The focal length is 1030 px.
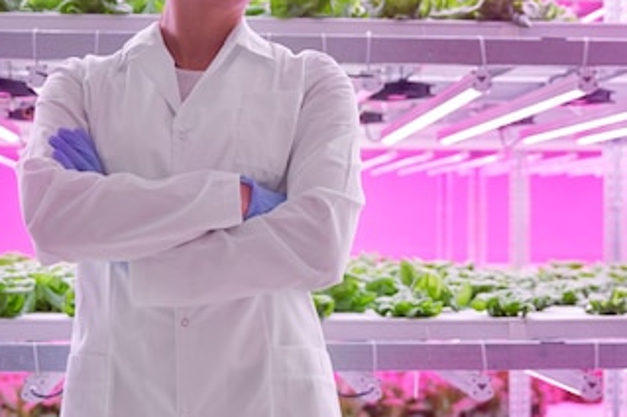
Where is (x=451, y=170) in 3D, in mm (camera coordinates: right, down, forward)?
(822, -231, 6332)

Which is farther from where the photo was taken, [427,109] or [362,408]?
[362,408]

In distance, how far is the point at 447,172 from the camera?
664 centimetres

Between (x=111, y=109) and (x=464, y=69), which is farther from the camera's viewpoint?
(x=464, y=69)

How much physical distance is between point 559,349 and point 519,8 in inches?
37.4

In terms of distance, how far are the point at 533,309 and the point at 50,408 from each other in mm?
2384

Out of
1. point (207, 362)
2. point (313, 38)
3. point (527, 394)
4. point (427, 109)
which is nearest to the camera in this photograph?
point (207, 362)

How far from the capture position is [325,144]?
2.03 metres

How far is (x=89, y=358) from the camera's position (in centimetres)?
194

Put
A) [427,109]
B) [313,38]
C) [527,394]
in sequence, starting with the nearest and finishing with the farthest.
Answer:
[313,38]
[427,109]
[527,394]

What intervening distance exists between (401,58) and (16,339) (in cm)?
129

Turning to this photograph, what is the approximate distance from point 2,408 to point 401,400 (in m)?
1.79

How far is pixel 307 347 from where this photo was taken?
2020 mm

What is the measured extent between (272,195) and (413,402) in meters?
3.01

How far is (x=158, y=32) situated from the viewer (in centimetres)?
216

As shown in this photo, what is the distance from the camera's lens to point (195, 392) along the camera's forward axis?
191cm

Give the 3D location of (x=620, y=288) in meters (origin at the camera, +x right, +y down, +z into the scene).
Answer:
(0.94, 0.25, 3.30)

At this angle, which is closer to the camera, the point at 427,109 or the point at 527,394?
the point at 427,109

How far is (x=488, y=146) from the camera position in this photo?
15.6ft

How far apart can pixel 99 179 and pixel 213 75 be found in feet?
1.13

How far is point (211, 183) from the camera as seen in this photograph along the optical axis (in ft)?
6.16

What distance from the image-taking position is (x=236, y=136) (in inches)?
80.7

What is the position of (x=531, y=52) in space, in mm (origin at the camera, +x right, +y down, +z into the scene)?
(588, -424, 2872)
